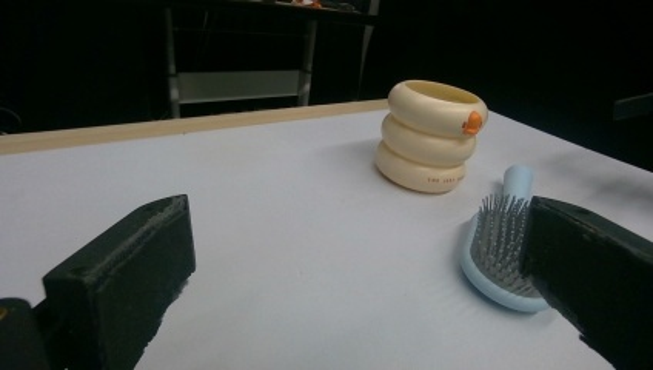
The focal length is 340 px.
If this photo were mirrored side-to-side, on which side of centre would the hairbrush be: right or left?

Left

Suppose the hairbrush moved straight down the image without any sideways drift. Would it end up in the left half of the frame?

No

